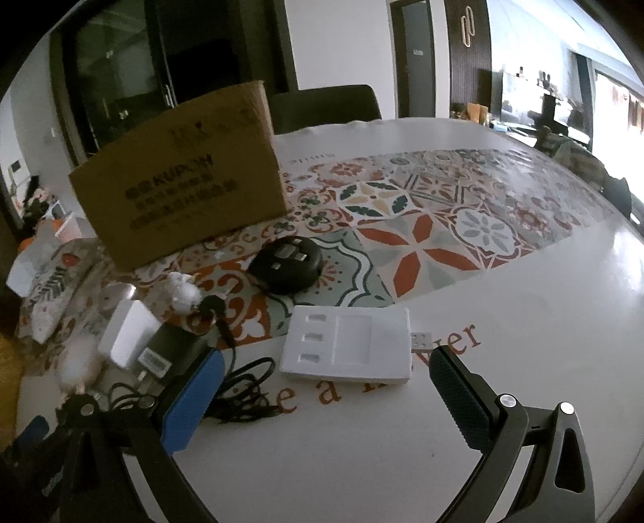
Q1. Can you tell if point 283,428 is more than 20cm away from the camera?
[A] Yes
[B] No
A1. B

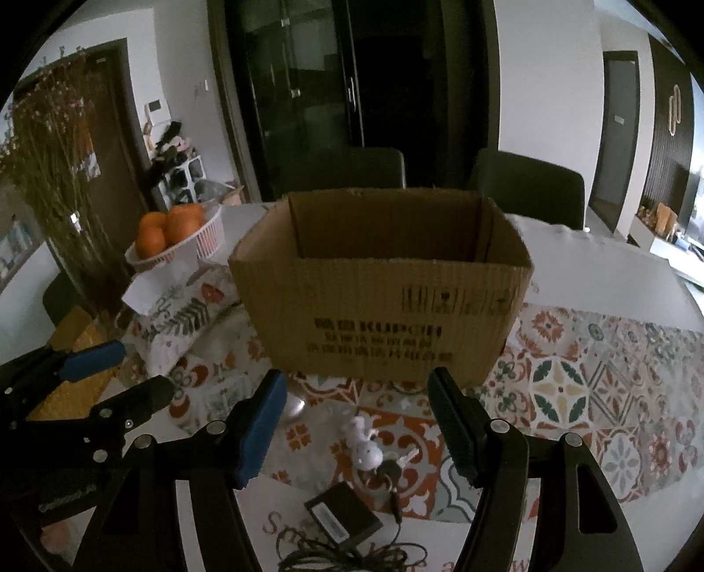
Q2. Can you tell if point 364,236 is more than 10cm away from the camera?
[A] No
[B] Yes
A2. B

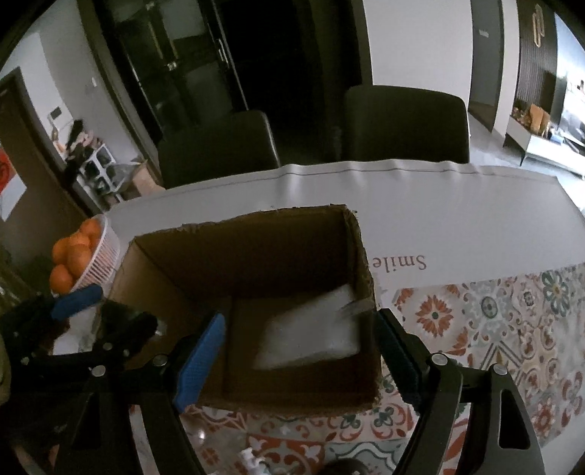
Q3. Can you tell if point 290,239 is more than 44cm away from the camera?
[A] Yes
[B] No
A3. B

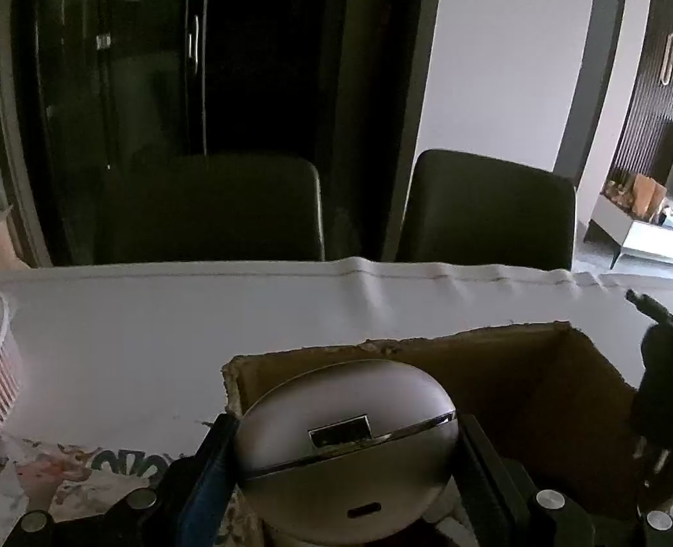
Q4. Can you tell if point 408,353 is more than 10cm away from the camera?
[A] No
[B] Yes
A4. B

